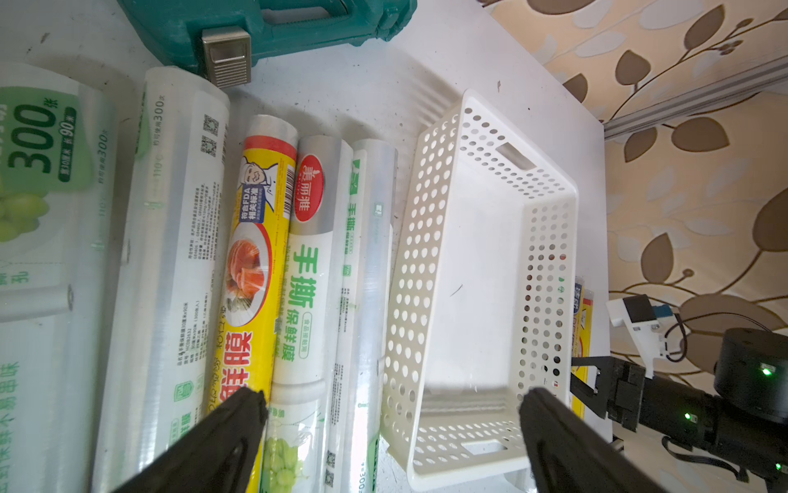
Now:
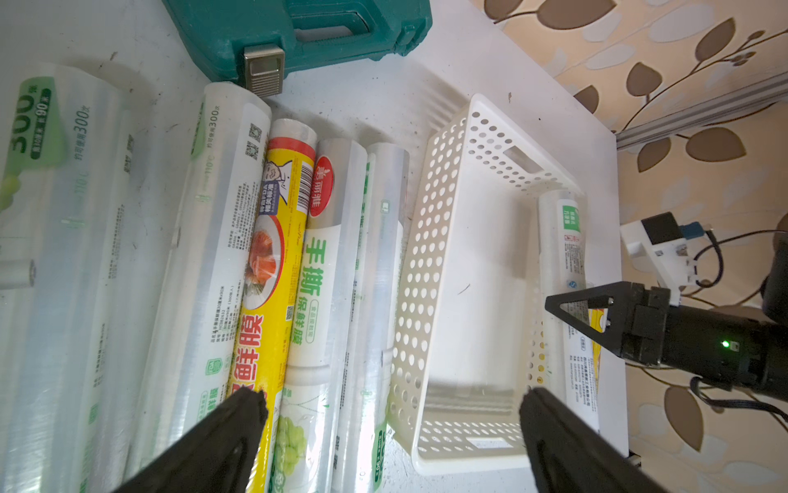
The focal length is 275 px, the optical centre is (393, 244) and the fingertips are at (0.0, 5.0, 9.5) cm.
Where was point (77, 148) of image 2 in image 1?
out of view
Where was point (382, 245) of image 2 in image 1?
[375, 251]
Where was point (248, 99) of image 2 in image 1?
[199, 86]
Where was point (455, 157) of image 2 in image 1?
[448, 156]
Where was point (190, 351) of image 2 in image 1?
[154, 378]
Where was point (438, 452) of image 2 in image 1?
[433, 465]
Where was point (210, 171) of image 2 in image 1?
[160, 173]
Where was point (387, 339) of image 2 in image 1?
[380, 348]
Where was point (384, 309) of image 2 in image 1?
[377, 317]
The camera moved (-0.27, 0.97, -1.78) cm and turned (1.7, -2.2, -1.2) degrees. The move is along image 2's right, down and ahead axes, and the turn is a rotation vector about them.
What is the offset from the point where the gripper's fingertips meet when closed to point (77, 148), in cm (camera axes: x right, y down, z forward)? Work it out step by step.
Same point in image 1: out of view, so can't triangulate
Estimated depth ≈ 15.5 cm
Right of the camera ≈ -17.8 cm
Down from the camera ≈ -5.1 cm
Offset = (right, down, depth) - fingertips = (-17.8, -5.1, 15.5) - (0.0, 5.0, 9.5) = (-17.8, -10.1, 6.0) cm
Would the fingertips close on that exact spot? no
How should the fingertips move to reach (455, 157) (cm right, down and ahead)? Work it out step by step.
Same point in image 1: (448, 156)
Lens distortion: small
With the camera's turn undone = (448, 156) rotated by (-1.7, 2.2, 1.2) degrees = (460, 165)
Disparity in y = 165 - 157 = 8 px, too small to triangulate
Estimated depth ≈ 29.1 cm
Right of the camera ≈ 6.6 cm
Down from the camera ≈ -8.7 cm
Offset = (right, down, depth) - fingertips = (6.6, -8.7, 29.1) - (0.0, 5.0, 9.5) = (6.6, -13.7, 19.6) cm
Would the fingertips close on that exact spot? no
